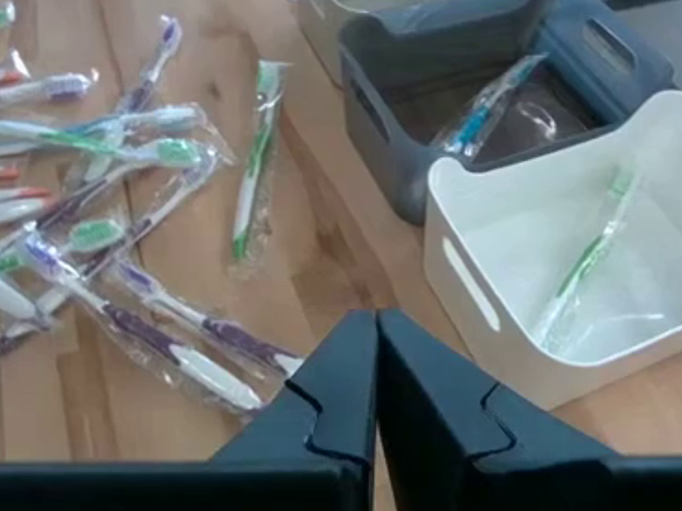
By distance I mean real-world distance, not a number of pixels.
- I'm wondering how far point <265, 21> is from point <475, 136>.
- Around 0.226 m, point to point.
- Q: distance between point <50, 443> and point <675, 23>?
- My estimate is 2.261 m.
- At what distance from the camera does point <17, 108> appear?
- Roughly 0.458 m.
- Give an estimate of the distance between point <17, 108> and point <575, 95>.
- About 0.437 m, straight-line.
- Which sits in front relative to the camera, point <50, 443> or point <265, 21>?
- Point <50, 443>.
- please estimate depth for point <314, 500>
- It's roughly 0.034 m from the lens.
